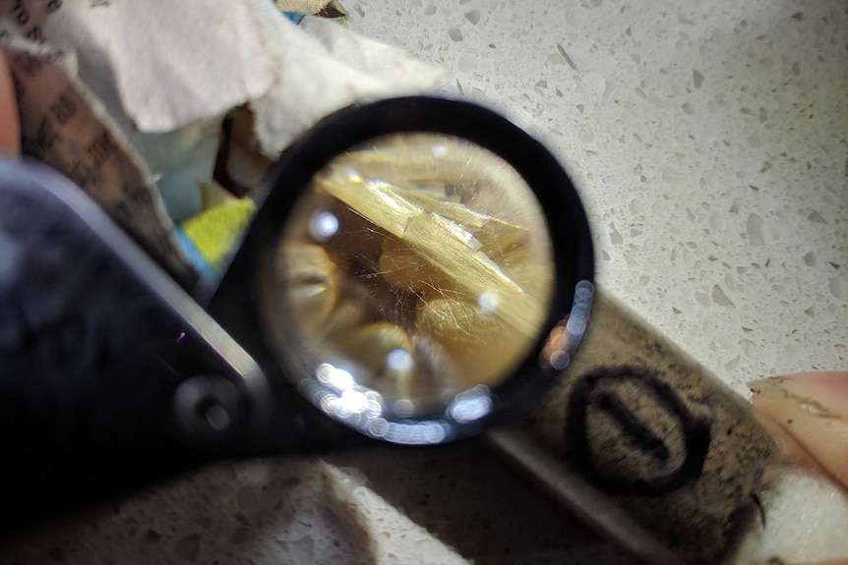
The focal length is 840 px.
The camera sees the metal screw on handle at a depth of 6.0 cm.
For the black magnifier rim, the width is 2.4 cm.
